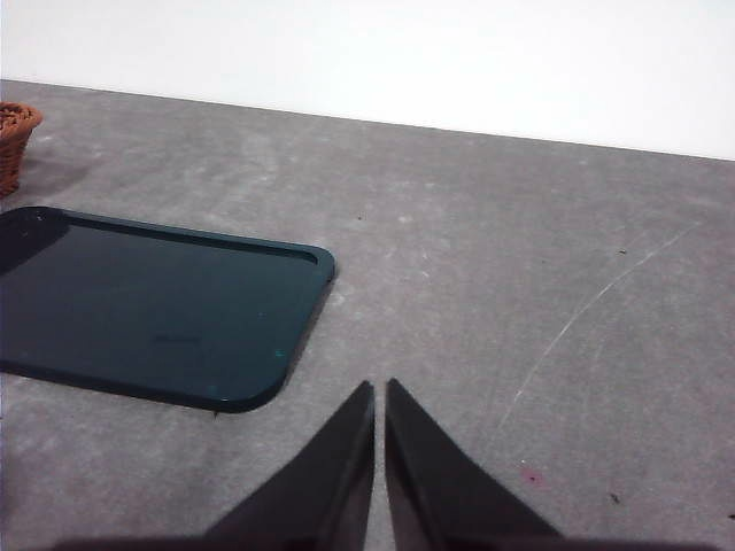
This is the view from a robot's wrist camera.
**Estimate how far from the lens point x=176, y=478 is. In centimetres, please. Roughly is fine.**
23 cm

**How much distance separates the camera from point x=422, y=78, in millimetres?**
664 mm

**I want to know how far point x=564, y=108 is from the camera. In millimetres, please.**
655 mm

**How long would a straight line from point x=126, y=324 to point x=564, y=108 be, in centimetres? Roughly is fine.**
57 cm

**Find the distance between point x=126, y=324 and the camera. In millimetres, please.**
313 mm

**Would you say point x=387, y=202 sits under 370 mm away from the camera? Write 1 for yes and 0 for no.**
0

